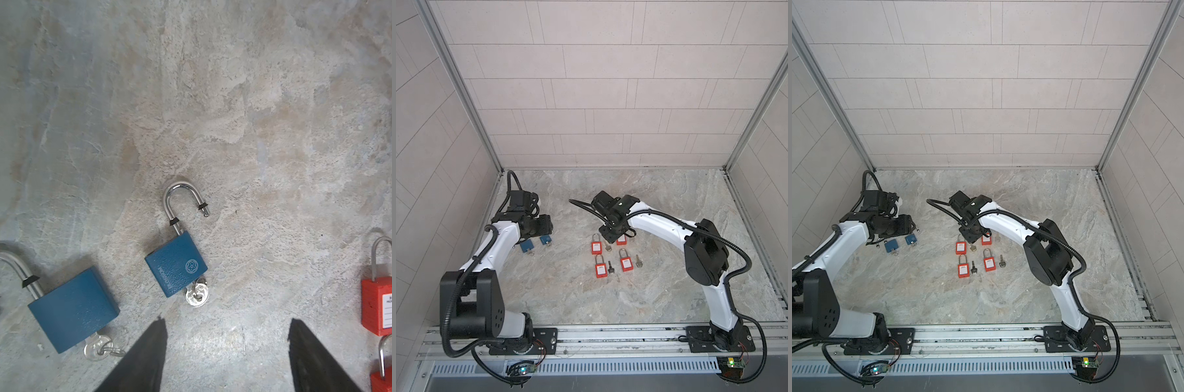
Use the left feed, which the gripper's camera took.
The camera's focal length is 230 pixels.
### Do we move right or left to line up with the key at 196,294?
Left

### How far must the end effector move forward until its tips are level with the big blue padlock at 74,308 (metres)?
~0.050 m

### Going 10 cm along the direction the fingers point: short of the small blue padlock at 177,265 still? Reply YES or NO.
NO

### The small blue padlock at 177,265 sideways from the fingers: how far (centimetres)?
Left: 3.7 cm

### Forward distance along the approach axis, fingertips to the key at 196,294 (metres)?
~0.075 m

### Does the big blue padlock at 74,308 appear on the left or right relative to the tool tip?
Left

